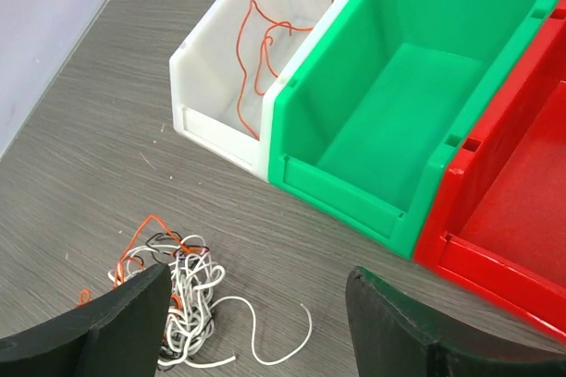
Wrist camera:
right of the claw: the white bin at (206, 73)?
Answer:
nope
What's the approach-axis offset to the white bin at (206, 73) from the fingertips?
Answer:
25.1 cm
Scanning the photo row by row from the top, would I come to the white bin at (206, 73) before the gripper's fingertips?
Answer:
yep
